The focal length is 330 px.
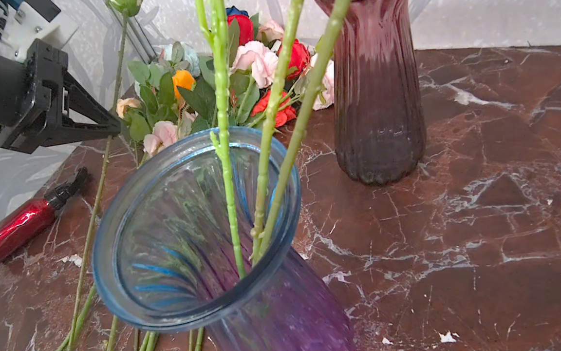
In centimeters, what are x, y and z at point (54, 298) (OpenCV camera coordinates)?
(-31.5, 16.0, 43.2)

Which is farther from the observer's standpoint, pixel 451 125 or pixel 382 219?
pixel 451 125

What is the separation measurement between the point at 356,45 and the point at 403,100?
7.7 centimetres

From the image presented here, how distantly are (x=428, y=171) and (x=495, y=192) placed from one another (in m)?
0.068

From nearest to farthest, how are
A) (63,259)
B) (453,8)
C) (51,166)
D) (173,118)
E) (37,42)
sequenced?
(37,42)
(63,259)
(453,8)
(173,118)
(51,166)

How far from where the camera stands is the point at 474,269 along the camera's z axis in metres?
0.310

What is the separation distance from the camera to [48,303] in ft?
1.406

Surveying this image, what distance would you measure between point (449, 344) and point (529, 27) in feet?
1.407

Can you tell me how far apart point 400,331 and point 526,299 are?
108 millimetres

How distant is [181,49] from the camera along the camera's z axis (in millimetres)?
659

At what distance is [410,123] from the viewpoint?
35.2cm

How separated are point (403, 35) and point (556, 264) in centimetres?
23.1

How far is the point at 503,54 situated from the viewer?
47.6 cm

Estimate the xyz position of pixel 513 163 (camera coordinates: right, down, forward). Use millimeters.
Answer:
(250, -11, 369)

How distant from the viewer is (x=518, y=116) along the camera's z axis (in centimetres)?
40.7

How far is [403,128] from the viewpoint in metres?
0.350

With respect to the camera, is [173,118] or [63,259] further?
[173,118]

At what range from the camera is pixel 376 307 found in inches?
12.27

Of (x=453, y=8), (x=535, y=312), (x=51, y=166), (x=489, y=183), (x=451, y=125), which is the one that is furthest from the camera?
(x=51, y=166)

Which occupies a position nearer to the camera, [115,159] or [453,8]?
[453,8]

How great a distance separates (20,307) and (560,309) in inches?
24.81

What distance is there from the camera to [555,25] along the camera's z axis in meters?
0.468

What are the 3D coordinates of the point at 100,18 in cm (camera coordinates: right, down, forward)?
(-41.4, -33.1, 76.8)
